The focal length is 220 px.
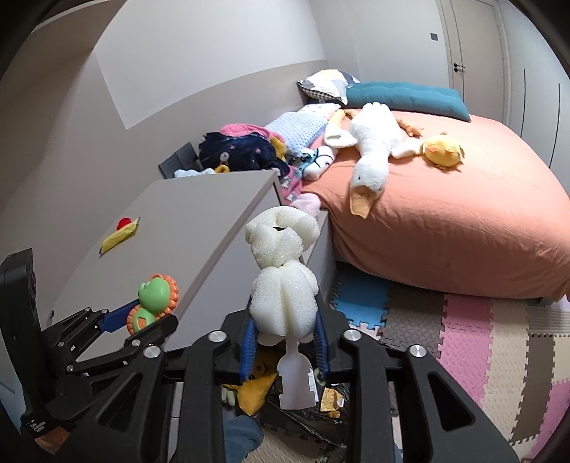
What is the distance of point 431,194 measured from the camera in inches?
26.11

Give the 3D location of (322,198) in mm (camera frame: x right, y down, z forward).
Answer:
(139, -157, 801)

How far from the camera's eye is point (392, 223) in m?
0.710

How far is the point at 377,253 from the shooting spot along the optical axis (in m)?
0.824

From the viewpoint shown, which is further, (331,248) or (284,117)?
(284,117)

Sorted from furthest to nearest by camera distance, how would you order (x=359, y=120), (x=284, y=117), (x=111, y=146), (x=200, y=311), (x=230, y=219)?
(x=284, y=117), (x=359, y=120), (x=111, y=146), (x=230, y=219), (x=200, y=311)

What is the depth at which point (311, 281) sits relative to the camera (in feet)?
0.351

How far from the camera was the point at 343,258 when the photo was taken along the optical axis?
37.79 inches

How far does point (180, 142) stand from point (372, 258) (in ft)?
2.946

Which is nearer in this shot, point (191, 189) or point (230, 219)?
point (230, 219)

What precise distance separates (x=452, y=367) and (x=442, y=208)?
0.653 metres

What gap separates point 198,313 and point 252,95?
1.161 meters

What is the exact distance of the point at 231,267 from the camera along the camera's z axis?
0.351 m

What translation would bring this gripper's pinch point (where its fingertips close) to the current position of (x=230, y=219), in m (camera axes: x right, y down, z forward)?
(-0.092, -0.071, 0.224)

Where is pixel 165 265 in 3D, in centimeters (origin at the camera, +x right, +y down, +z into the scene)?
(-19.5, 4.0, 31.7)

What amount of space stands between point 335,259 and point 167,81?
105.6 centimetres

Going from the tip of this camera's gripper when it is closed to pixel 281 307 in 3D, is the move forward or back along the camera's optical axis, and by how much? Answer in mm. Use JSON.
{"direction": "back", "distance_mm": 33}

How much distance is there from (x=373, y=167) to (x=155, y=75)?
87.1 centimetres

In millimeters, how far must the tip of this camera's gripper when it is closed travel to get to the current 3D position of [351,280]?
978

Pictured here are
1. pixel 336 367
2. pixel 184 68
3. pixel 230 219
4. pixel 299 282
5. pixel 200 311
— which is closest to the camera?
pixel 336 367

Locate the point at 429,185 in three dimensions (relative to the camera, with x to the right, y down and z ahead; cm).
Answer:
(55.9, -21.5, 69.8)

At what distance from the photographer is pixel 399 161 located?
0.843 metres

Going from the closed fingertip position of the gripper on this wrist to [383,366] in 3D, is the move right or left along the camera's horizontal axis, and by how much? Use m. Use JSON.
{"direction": "right", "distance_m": 0.032}

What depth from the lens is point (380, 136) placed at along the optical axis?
0.820m

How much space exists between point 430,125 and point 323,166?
0.947 meters

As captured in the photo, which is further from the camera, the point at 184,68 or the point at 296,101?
the point at 296,101

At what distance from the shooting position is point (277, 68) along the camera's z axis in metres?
1.159
